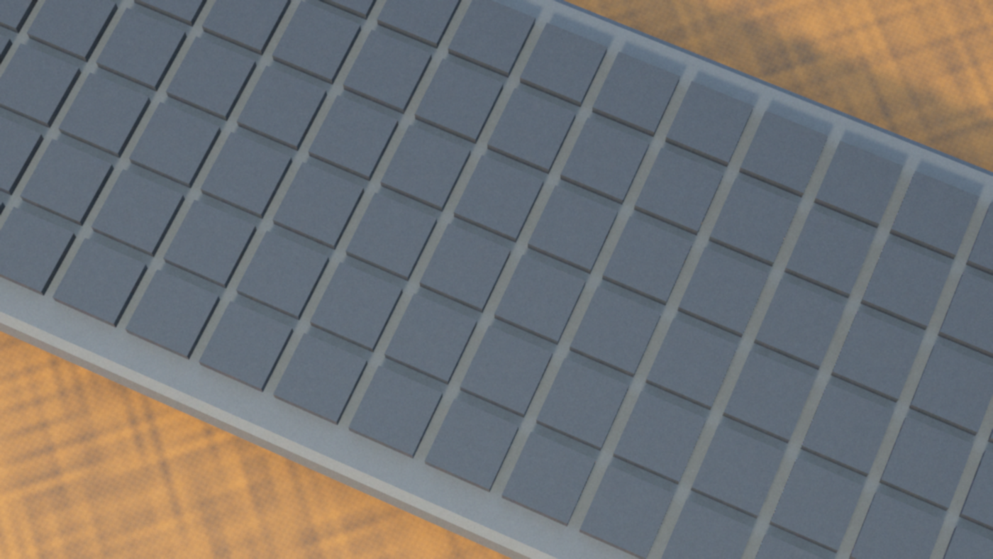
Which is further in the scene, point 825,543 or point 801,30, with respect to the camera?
point 801,30

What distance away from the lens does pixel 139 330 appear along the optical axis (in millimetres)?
459

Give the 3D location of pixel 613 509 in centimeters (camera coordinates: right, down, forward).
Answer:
(2.6, 5.1, 44.4)

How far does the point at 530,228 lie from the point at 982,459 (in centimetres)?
11.6

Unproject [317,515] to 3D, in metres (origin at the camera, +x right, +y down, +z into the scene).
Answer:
(-0.041, 0.055, 0.462)

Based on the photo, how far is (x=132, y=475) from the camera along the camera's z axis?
0.47 m

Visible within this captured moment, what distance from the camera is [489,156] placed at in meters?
0.48

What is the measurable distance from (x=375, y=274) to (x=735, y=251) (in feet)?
0.28

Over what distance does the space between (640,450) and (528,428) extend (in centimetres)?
2.6

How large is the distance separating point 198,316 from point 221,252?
0.02 m

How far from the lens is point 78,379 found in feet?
1.55

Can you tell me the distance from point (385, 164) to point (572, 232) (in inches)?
1.89

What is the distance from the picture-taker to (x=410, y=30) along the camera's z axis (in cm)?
48.4

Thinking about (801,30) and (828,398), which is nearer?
(828,398)

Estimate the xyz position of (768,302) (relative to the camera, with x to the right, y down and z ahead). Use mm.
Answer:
(63, 5, 463)

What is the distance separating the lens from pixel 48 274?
464 mm

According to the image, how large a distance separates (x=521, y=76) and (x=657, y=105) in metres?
0.03

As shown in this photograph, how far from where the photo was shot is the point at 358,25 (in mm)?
484

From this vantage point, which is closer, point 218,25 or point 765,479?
point 765,479

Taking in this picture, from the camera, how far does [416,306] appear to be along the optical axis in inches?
18.13

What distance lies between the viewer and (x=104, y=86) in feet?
1.57
